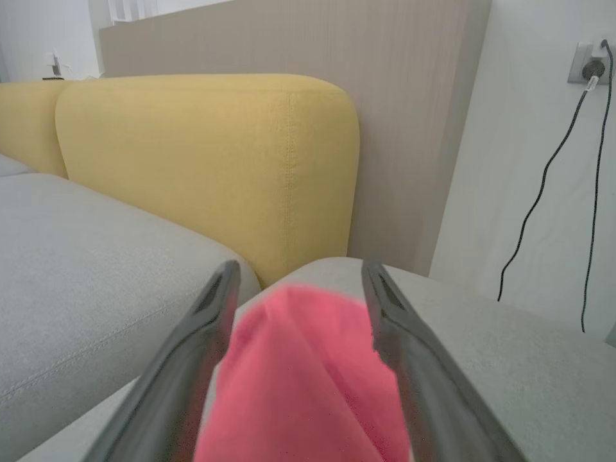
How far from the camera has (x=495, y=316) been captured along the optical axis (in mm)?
445

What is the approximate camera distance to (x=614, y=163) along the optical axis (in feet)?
2.482

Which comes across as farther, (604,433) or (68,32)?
(68,32)

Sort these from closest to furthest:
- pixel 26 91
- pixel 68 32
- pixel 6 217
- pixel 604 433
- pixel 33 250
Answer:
pixel 604 433 < pixel 33 250 < pixel 6 217 < pixel 26 91 < pixel 68 32

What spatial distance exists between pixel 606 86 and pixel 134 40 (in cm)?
152.4

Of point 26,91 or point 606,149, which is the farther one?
point 26,91

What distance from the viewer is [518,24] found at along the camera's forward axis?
30.86 inches

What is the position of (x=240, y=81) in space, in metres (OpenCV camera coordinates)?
(-0.140, -0.312, 0.665)

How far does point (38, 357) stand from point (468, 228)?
106.6 centimetres

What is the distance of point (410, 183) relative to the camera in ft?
2.569

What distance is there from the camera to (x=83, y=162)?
1.089 m

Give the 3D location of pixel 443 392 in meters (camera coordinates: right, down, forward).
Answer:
(0.027, 0.032, 0.060)

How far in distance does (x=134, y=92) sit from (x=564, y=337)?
1058 millimetres

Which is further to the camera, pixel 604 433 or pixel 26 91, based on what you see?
pixel 26 91

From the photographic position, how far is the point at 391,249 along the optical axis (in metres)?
0.866

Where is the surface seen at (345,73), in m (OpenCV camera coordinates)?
(0.093, -0.389, 0.793)

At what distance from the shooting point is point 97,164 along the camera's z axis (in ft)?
3.370

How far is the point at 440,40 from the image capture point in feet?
2.158

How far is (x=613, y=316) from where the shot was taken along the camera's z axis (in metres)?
0.837

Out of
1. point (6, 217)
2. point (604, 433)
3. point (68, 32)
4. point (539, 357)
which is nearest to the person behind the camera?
point (604, 433)

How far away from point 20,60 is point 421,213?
8.559 feet

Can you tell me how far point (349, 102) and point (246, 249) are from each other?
0.413 metres

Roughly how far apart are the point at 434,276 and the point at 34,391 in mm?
1078
